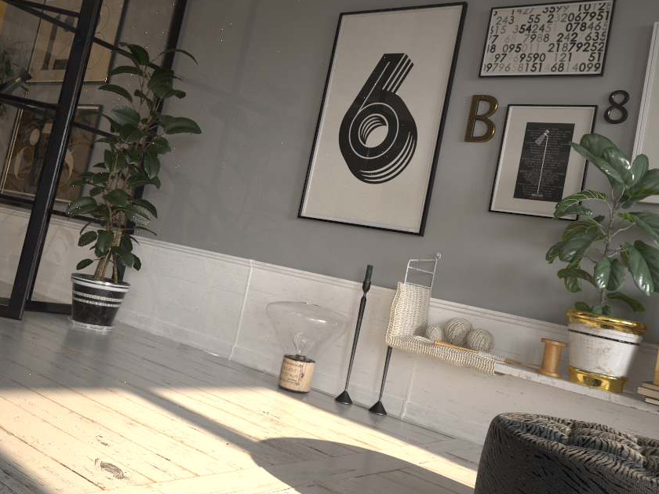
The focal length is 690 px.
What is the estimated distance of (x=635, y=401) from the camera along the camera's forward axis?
8.45 ft

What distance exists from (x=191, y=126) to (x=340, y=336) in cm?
163

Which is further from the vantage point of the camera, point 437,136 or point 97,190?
point 97,190

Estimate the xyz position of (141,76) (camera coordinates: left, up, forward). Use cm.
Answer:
(131, 118, 472)

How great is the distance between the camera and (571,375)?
9.04 feet

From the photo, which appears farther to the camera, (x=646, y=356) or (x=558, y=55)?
(x=558, y=55)

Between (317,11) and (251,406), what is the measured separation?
8.05ft

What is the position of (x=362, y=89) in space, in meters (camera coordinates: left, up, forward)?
(-0.18, 0.88, 3.85)

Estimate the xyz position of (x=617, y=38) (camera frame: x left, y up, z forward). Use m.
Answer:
(-1.28, 0.93, 3.10)

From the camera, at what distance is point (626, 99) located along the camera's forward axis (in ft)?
9.92

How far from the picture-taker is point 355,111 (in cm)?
385

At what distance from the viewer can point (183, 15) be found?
194 inches

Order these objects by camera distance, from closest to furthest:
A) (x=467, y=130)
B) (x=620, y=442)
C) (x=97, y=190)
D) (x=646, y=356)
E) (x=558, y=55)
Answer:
(x=620, y=442), (x=646, y=356), (x=558, y=55), (x=467, y=130), (x=97, y=190)

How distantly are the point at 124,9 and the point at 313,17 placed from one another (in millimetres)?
1341

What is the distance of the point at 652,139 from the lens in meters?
2.93

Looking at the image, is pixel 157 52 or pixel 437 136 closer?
pixel 437 136

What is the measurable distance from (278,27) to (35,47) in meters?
1.46

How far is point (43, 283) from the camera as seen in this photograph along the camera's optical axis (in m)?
4.37

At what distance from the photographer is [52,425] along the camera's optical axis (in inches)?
81.6

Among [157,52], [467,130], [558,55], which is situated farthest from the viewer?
[157,52]

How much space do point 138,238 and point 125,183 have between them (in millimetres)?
601

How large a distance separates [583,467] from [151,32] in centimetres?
418

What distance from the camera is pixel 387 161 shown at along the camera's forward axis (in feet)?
12.1
